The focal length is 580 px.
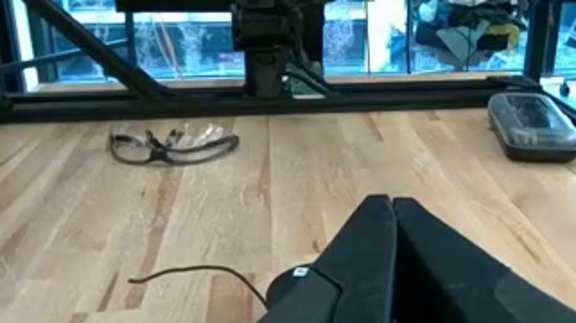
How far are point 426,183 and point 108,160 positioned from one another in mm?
333

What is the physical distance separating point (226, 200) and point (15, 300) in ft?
0.623

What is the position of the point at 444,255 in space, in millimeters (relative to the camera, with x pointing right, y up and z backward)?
(21, -13, -78)

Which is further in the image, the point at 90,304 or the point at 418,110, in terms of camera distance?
the point at 418,110

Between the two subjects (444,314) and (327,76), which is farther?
(327,76)

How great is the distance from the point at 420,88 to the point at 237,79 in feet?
0.879

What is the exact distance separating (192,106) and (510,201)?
1.370ft

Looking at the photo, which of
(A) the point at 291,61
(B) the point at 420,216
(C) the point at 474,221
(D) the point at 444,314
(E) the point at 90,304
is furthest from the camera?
(A) the point at 291,61

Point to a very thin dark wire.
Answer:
[194,268]

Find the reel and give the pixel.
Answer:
[293, 284]

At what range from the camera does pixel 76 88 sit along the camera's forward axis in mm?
836

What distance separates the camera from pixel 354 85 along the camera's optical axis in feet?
2.671

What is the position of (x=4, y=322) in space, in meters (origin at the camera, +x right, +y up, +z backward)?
(-0.180, -0.102, -0.393)

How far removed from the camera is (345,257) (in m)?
0.078

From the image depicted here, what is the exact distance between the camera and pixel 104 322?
15.27 inches

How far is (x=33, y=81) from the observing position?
86.8cm

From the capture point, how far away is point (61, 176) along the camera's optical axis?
59.8cm

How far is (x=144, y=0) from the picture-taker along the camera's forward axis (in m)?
1.028

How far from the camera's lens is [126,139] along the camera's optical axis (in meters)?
0.679
